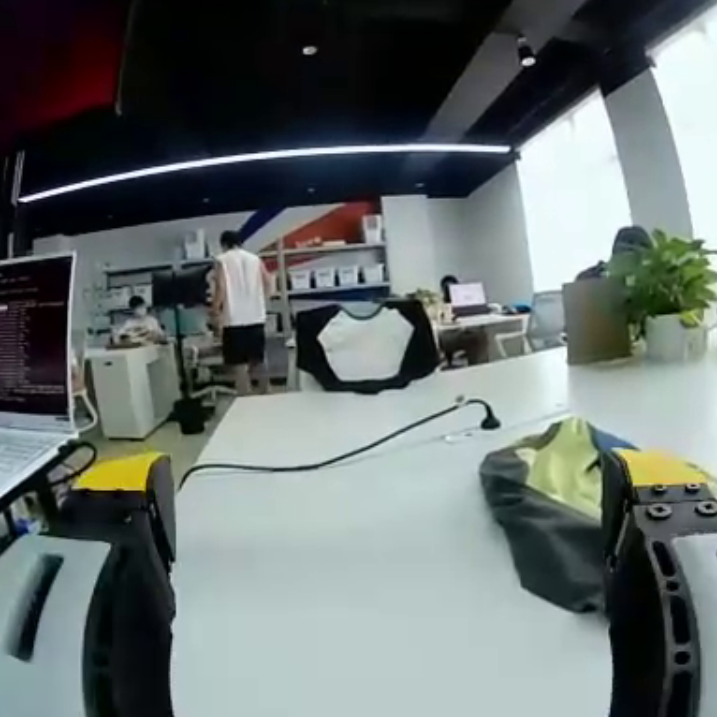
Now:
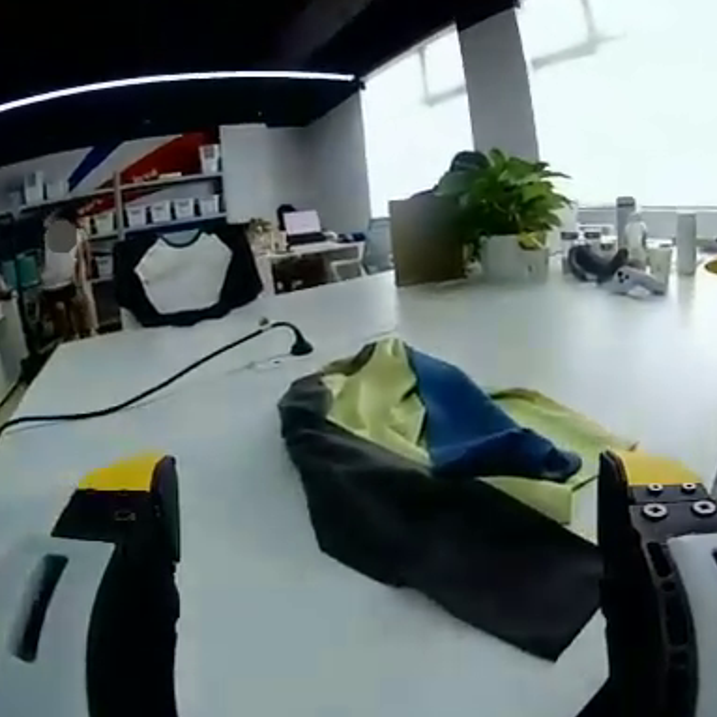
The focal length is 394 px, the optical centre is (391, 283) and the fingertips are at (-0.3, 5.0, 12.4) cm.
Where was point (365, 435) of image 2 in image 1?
[559, 498]
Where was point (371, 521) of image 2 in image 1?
[569, 565]
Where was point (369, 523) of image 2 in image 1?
[567, 566]
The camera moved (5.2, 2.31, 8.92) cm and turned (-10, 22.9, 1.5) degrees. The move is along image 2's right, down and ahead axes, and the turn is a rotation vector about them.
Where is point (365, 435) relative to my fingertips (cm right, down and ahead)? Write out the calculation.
Same point in image 1: (559, 498)
Lens distortion: too large to triangulate
Depth by eye ≈ 33.9 cm
Right of the camera ≈ -2.4 cm
Down from the camera ≈ 13.8 cm
Offset = (right, down, depth) - fingertips = (-2.4, 13.8, 33.9) - (-0.3, 5.0, 12.4) = (-2.1, 8.8, 21.5) cm
Between the fingers? no
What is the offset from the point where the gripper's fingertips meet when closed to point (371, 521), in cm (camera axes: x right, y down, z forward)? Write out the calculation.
Same point in image 1: (569, 565)
Lens distortion: too large to triangulate
Depth by eye ≈ 22.8 cm
Right of the camera ≈ -1.4 cm
Down from the camera ≈ 15.9 cm
Offset = (right, down, depth) - fingertips = (-1.4, 15.9, 22.8) - (-0.3, 5.0, 12.4) = (-1.1, 10.9, 10.4) cm
Between the fingers? no
